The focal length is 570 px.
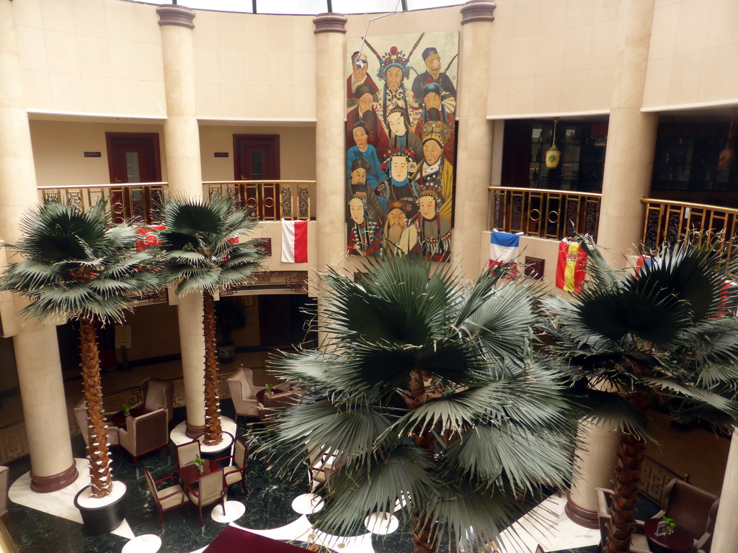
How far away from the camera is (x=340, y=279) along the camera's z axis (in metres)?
4.41

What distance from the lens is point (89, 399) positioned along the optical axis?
29.7 ft

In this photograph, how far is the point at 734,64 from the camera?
6.92 m

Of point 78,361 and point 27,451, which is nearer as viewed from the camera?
point 27,451

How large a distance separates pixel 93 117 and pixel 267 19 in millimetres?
3975

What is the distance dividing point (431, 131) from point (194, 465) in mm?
7896

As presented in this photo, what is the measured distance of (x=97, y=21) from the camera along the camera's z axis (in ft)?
33.5

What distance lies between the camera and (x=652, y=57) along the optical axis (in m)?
8.16

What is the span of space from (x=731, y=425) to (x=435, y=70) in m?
8.66

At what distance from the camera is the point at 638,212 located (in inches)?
342

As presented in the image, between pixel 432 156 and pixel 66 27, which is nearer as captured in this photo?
pixel 66 27

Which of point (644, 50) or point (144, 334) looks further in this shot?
point (144, 334)

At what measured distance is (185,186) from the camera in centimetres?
1142

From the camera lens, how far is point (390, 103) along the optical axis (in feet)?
38.6

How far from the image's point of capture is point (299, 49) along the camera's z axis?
11844mm

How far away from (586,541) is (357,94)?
30.7ft

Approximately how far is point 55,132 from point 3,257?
4429 millimetres

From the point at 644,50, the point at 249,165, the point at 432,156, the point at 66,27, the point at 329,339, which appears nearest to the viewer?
the point at 329,339

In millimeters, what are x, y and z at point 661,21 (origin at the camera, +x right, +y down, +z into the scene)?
(4115, -3598, 7992)

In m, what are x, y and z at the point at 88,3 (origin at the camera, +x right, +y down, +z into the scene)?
(-4.96, -4.83, 10.03)

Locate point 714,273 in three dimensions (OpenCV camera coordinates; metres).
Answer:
(2.93, -0.03, 4.80)

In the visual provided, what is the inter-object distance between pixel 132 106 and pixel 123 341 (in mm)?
7498

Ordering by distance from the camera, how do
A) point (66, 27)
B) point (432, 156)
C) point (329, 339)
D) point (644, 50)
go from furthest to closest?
point (432, 156), point (66, 27), point (644, 50), point (329, 339)
